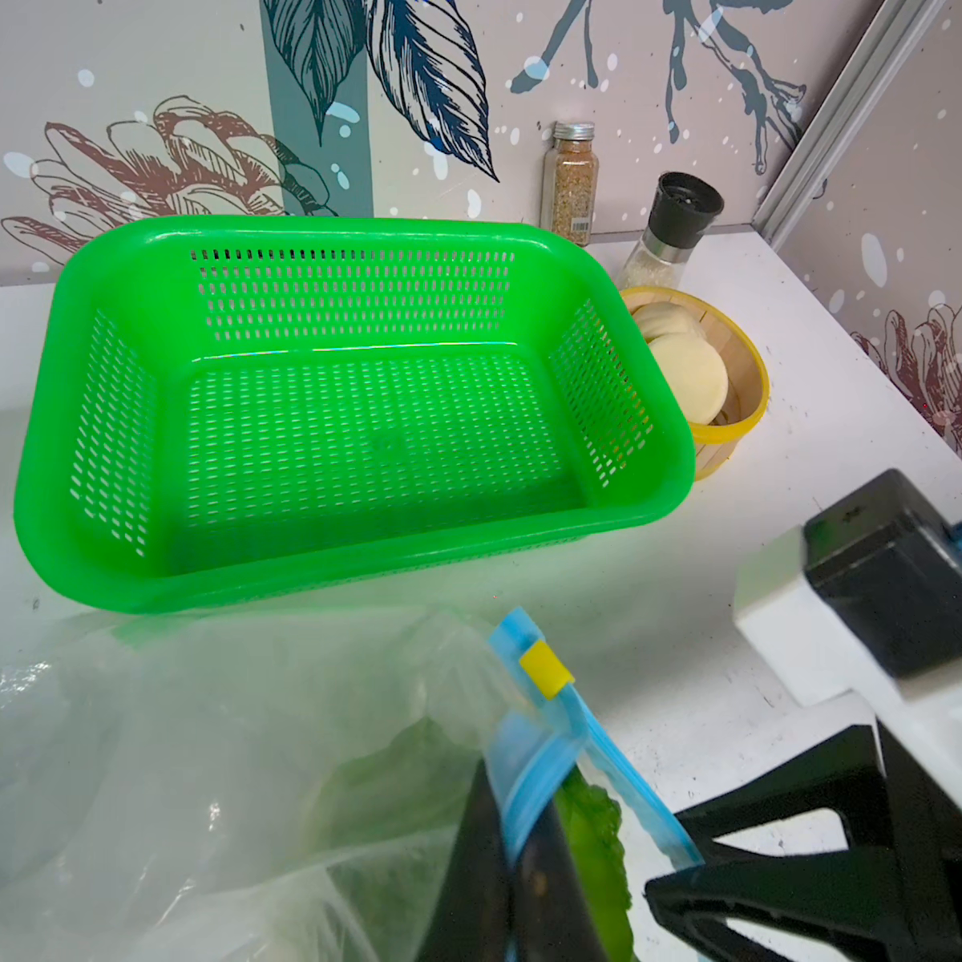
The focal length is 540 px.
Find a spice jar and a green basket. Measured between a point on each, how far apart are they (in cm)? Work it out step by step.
Spice jar: pixel (688, 202), depth ≈ 47.8 cm
Green basket: pixel (324, 398), depth ≈ 43.5 cm
Difference in the image plane ≈ 35.0 cm
Depth difference = 47.8 − 43.5 = 4.3 cm
Total distance = √(difference in the image plane² + depth difference²) = √(35.0² + 4.3²) = 35.3 cm
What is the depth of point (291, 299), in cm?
42.2
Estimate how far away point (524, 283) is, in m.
0.472
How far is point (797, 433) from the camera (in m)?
0.544
